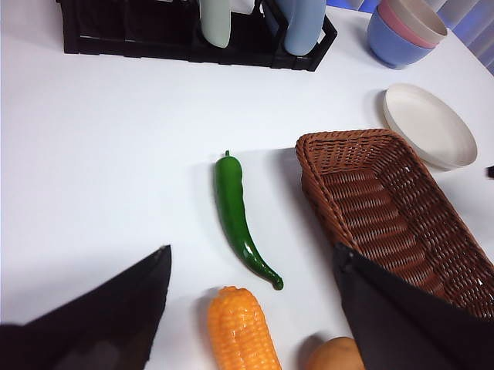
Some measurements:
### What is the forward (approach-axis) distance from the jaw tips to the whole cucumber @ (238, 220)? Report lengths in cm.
22.7

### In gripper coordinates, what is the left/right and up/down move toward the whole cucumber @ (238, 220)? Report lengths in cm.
left: 1.6 / down: 9.6

